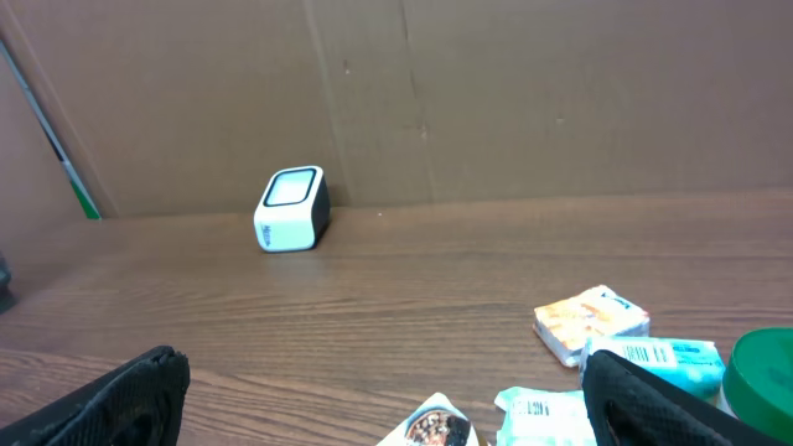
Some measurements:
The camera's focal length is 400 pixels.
[request] Looking at this frame, how far are the fingertips from the green-lidded jar near (756,398)?
[reply] 19.6 cm
